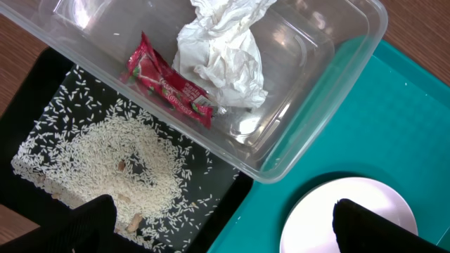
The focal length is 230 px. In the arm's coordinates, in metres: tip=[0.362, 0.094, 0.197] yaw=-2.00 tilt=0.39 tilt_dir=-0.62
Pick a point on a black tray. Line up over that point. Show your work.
Black tray: pixel (25, 199)
Spot straight below the gripper: (215, 157)
Gap right in the picture ≈ -0.236 m
Gap up in the picture ≈ -0.073 m
Picture right, in the arm's axes = (cos(yaw), sin(yaw)) = (cos(-2.00), sin(-2.00)) = (-0.416, -0.909)
Picture up, in the arm's axes = (-sin(yaw), cos(yaw)) = (0.909, -0.416)
Move = gap right × picture right + gap up × picture up = -0.236 × (-0.416, -0.909) + (-0.073) × (0.909, -0.416) = (0.032, 0.245) m
Goal = tip + move = (0.362, 0.094) + (0.032, 0.245) = (0.394, 0.339) m
Distance to move = √(0.032² + 0.245²) = 0.247 m
Lined up before moving (within 0.02 m)? 0.247 ≥ 0.02, so no
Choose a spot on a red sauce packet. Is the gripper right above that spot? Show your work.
Red sauce packet: pixel (149, 67)
Spot straight below the gripper: (215, 157)
Gap right in the picture ≈ -0.071 m
Gap up in the picture ≈ 0.087 m
Picture right, in the arm's axes = (cos(yaw), sin(yaw)) = (cos(-2.00), sin(-2.00)) = (-0.416, -0.909)
Picture up, in the arm's axes = (-sin(yaw), cos(yaw)) = (0.909, -0.416)
Move = gap right × picture right + gap up × picture up = -0.071 × (-0.416, -0.909) + 0.087 × (0.909, -0.416) = (0.109, 0.028) m
Goal = tip + move = (0.362, 0.094) + (0.109, 0.028) = (0.471, 0.122) m
Distance to move = √(0.109² + 0.028²) = 0.113 m
Lined up (within 0.02 m)? 0.113 ≥ 0.02, so no
